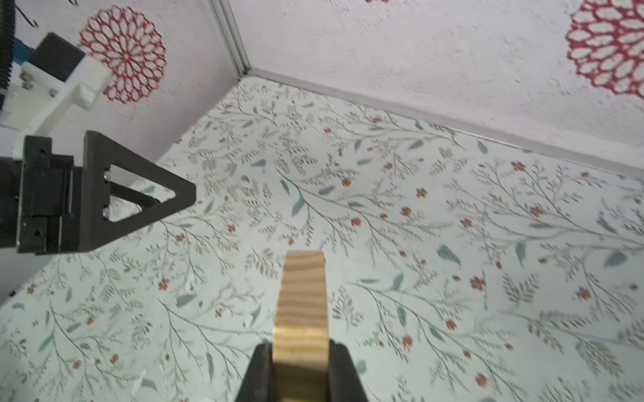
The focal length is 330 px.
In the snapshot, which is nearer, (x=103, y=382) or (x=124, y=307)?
(x=103, y=382)

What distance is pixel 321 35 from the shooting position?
0.644 meters

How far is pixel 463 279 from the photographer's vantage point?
0.430 meters

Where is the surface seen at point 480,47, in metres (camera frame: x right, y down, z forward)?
(0.240, -0.221, 0.502)

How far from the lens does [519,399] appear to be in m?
0.356

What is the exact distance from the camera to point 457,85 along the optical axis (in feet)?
1.861

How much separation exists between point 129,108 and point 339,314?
57.7 centimetres

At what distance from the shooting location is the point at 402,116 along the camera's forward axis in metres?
0.612

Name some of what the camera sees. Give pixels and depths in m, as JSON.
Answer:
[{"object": "tan block", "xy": [300, 327], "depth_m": 0.085}]

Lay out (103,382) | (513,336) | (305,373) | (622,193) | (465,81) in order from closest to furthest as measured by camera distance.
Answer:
1. (305,373)
2. (513,336)
3. (103,382)
4. (622,193)
5. (465,81)

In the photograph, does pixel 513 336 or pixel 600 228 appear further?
pixel 600 228

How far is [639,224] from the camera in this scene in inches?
16.97

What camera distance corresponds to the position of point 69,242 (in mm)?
184

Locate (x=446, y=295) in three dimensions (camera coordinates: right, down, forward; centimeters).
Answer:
(15.1, 10.7, 42.2)

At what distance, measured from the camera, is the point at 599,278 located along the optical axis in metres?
0.406

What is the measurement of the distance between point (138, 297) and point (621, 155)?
736 mm

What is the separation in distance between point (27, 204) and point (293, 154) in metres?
0.451

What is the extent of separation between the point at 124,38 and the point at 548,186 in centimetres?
76.3
